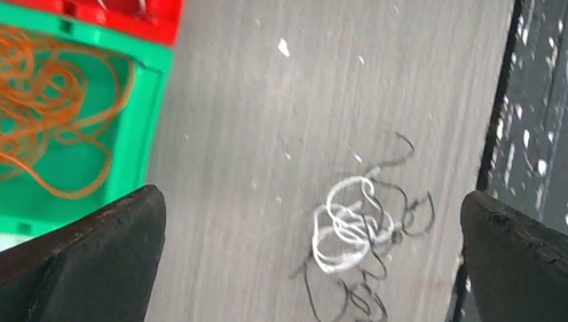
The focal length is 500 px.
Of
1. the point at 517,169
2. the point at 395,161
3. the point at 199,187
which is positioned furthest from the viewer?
the point at 517,169

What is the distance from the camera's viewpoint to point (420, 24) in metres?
0.390

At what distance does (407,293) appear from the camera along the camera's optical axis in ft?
1.430

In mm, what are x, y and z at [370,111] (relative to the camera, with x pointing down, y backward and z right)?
(-40, -395, 70)

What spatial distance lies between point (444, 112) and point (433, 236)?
0.109m

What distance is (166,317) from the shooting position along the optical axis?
1.284ft

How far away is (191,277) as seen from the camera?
38.9 cm

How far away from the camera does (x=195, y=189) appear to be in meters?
0.377

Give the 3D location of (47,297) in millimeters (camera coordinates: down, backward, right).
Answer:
(23, -89, -40)

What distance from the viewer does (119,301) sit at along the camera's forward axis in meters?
0.119

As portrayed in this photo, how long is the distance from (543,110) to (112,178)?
14.31 inches

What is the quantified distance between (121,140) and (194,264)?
4.79 inches

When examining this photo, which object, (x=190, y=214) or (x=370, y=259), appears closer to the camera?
(x=190, y=214)

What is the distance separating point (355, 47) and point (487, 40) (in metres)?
0.120

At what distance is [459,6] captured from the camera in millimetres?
394

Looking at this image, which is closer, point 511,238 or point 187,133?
point 511,238

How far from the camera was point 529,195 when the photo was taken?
0.443 meters

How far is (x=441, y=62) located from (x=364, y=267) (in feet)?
0.604

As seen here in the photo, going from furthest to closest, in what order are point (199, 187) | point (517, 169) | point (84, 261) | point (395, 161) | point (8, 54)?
point (517, 169) > point (395, 161) > point (199, 187) > point (8, 54) > point (84, 261)

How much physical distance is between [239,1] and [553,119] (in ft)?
0.982

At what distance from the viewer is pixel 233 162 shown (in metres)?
0.379

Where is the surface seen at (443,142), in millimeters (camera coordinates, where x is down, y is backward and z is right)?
(-16, -415, 137)
